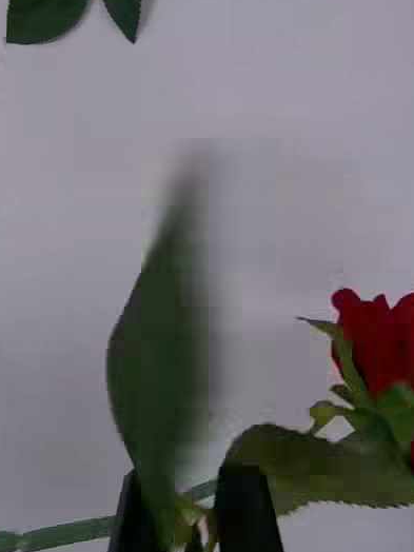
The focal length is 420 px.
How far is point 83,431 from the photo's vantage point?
1.003 feet

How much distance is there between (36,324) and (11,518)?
0.173 meters

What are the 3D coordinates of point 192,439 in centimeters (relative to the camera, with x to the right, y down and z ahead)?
(-1.0, 11.1, 28.0)

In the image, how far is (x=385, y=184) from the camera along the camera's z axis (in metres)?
0.233

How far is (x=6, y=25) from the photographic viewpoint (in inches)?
10.83

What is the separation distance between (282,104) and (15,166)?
0.623ft

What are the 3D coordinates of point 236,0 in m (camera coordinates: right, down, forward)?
(0.017, -0.161, 0.240)

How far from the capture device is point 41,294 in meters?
0.299

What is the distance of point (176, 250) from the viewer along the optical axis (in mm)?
269

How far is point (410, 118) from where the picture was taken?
0.226 metres

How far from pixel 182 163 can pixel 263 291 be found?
0.095 metres

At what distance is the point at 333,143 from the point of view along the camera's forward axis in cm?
23.7

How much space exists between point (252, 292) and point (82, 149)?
0.149m

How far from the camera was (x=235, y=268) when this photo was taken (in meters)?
0.260

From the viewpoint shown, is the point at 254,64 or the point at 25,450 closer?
the point at 254,64

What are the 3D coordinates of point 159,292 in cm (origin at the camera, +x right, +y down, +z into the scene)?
(-3.2, 1.1, 27.5)

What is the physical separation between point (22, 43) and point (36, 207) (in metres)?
0.112

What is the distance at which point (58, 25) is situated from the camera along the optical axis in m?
0.266

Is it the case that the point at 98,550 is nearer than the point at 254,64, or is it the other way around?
the point at 254,64

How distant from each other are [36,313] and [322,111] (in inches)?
9.33
